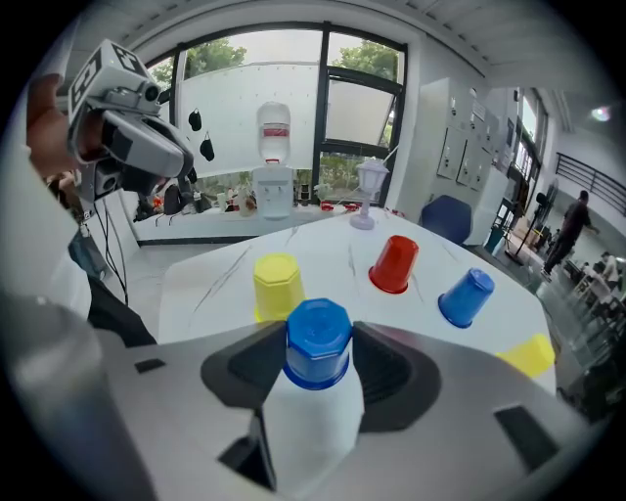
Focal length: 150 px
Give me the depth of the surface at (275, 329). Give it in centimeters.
Close to 9.4 cm.

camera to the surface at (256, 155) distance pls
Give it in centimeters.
Estimated at 141.7 cm.

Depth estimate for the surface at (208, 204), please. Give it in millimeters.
I'd estimate 1527 mm.

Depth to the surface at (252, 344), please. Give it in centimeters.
Estimated at 6.9 cm.

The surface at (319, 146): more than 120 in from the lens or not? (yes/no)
No.

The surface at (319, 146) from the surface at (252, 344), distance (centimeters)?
Looks like 177.0 cm.

